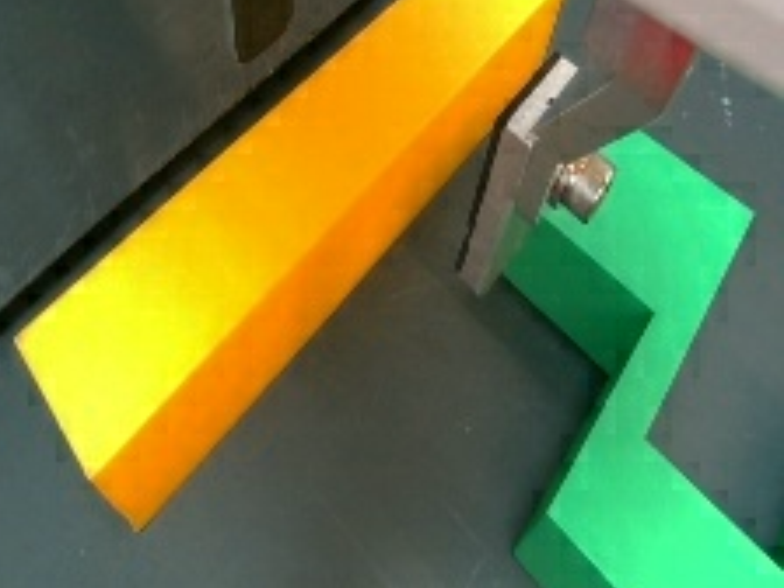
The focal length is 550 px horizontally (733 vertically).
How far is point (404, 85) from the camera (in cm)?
17.4
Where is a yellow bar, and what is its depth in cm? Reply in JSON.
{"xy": [159, 348], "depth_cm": 13.3}
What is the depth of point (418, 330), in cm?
17.6
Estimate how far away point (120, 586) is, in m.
0.14
